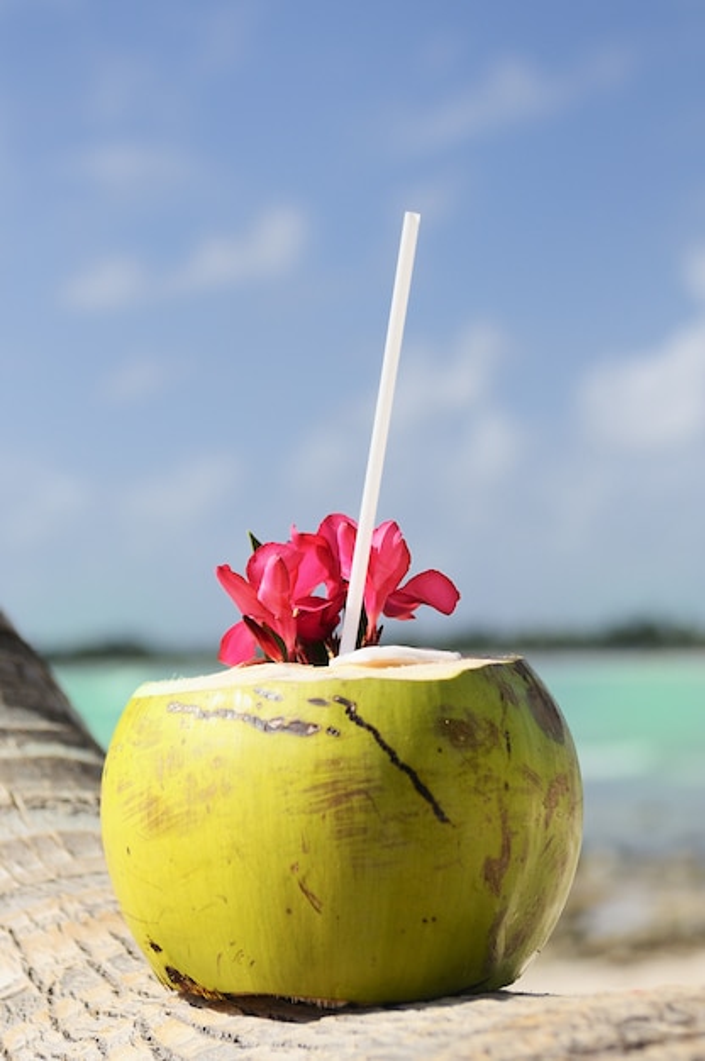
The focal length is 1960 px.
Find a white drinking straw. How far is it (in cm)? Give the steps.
Pixel: (378, 433)
Opposite edges: (341, 653), (412, 216)
Span in pixels = √((412 − 341)² + (653 − 216)²) = 443 px
Real span ≈ 15.2 cm
Distance from the camera = focal length × real span / span in pixels = 1960 × 15.2 / 443 = 67.3 cm
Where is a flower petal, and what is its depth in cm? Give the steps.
Pixel: (422, 594)
Opposite edges: (385, 605), (455, 587)
Span in pixels = √((455 − 385)² + (605 − 587)²) = 72 px
Real span ≈ 2.5 cm
Distance from the camera = focal length × real span / span in pixels = 1960 × 2.5 / 72 = 68.1 cm
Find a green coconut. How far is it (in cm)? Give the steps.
Pixel: (343, 826)
Opposite edges: (105, 839), (580, 812)
Span in pixels = √((580 − 105)² + (839 − 812)²) = 476 px
Real span ≈ 15.2 cm
Distance from the camera = focal length × real span / span in pixels = 1960 × 15.2 / 476 = 62.6 cm
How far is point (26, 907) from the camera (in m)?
0.84
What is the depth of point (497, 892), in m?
0.63
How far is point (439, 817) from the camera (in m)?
0.62
